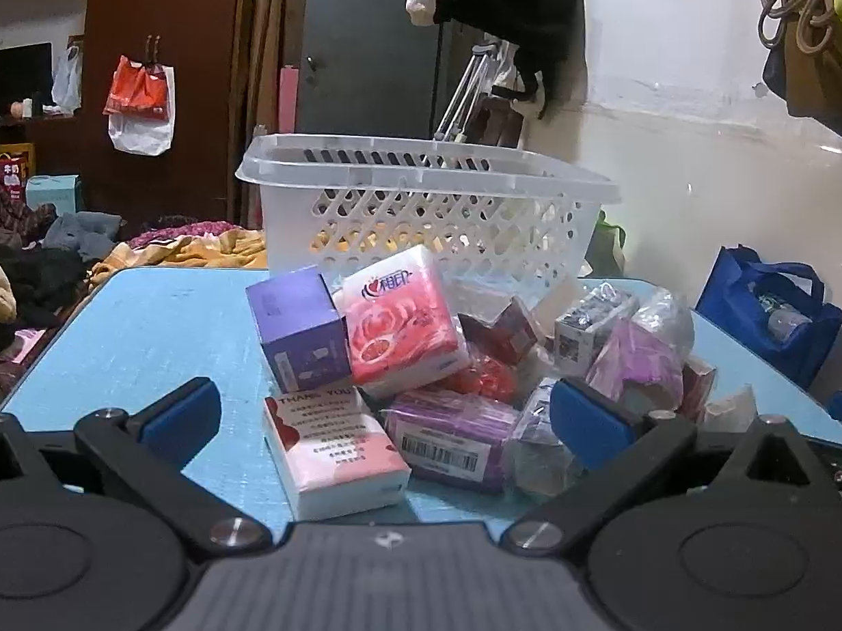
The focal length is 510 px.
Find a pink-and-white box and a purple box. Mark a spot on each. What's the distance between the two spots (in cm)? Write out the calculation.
Pink-and-white box: pixel (333, 453), depth ≈ 20.9 cm
Purple box: pixel (299, 327), depth ≈ 22.7 cm
Gap in the image plane ≈ 5.6 cm
Depth gap = 22.7 - 20.9 = 1.8 cm
Distance = sqrt(gap in the image plane^2 + depth gap^2) = sqrt(5.6^2 + 1.8^2) = 5.9 cm
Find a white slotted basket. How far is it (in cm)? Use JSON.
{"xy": [425, 212], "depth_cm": 33.4}
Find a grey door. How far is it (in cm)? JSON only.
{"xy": [365, 26], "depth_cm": 248.4}
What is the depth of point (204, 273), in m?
0.462
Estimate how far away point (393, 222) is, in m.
0.335
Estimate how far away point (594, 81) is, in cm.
122.6
